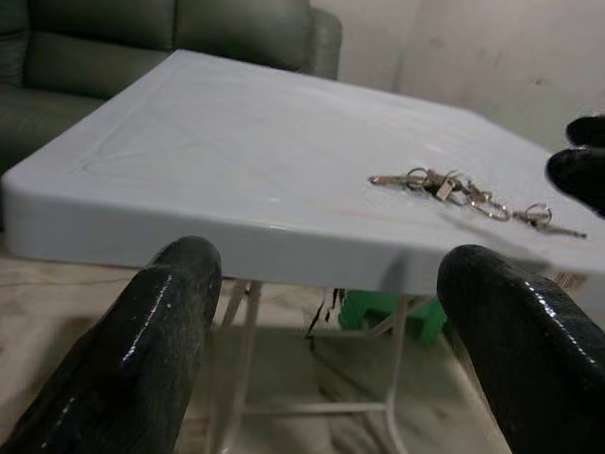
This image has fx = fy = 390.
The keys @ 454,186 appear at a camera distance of 14.7 inches.
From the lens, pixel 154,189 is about 10.0 inches away.
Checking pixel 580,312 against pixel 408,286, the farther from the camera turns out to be pixel 408,286.
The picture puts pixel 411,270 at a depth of 11.1 inches.
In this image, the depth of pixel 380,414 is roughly 39.9 inches.
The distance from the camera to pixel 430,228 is 11.9 inches.
